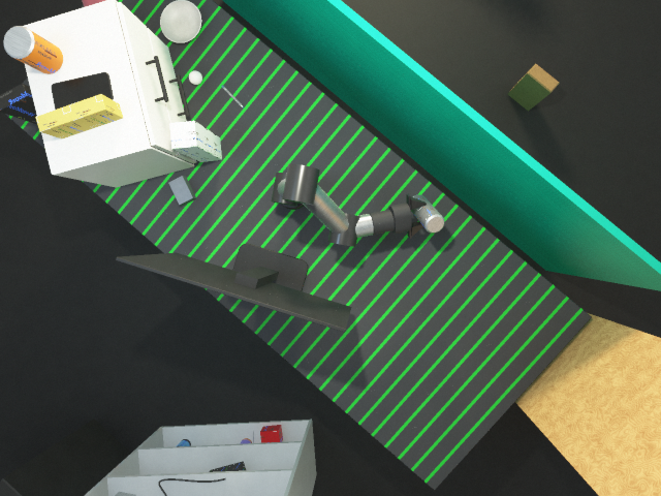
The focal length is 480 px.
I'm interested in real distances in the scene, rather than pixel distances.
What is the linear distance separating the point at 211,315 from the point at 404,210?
1199 millimetres

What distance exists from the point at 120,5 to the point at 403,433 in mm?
1385

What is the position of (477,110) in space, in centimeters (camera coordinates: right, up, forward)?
(61.5, 57.7, 199.2)

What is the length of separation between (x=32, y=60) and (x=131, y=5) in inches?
19.29

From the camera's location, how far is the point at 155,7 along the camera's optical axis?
4.784 feet

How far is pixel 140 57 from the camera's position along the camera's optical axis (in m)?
1.214

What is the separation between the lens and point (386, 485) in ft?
6.735

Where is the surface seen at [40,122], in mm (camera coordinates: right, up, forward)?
(-669, 290, 1100)

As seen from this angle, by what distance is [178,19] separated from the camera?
1.449m

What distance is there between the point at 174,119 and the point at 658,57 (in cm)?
190.9

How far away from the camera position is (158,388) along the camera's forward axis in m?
2.128

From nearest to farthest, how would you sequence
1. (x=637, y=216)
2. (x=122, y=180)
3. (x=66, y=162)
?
1. (x=66, y=162)
2. (x=122, y=180)
3. (x=637, y=216)

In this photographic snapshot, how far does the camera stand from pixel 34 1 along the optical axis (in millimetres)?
2141

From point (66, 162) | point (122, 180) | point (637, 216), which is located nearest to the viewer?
point (66, 162)

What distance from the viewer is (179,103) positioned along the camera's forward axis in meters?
1.421

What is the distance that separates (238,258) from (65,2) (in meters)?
1.602

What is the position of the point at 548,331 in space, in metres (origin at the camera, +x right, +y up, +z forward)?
(0.633, -0.241, 1.381)

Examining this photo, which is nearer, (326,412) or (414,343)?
(414,343)

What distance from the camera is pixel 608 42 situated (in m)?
1.944

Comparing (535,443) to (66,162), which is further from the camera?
(535,443)

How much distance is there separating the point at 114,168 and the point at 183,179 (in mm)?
210

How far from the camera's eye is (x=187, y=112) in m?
1.374
